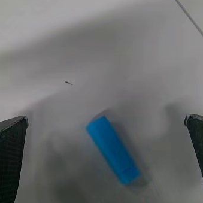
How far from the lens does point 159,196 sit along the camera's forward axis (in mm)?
110

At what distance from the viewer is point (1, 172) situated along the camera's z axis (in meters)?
0.068

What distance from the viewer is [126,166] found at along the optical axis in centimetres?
11.0

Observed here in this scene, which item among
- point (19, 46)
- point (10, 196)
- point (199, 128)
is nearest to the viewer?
point (10, 196)

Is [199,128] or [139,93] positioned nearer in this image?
[199,128]

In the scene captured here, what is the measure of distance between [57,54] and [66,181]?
2.78 inches

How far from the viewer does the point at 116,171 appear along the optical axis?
108 mm

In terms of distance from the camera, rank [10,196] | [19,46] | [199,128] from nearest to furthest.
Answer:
1. [10,196]
2. [199,128]
3. [19,46]

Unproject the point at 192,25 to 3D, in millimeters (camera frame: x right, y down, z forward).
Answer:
(60, -51, 168)

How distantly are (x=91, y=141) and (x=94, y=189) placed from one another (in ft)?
0.075

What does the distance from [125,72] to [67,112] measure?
4.2 cm

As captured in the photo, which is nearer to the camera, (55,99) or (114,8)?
(55,99)

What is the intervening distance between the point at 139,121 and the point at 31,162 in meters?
0.058

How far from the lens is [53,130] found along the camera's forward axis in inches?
4.49

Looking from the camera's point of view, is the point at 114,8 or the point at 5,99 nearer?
the point at 5,99

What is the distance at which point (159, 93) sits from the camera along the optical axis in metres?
0.137

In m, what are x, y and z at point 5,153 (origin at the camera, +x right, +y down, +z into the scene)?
(-0.031, 0.017, 0.071)

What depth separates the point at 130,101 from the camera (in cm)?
13.1

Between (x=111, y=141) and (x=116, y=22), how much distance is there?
0.081 metres

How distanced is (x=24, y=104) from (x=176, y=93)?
8.4 cm

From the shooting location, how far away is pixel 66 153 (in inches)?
4.35

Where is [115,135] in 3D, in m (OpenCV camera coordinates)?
(0.006, 0.016, 0.115)

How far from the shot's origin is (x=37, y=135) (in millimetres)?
111
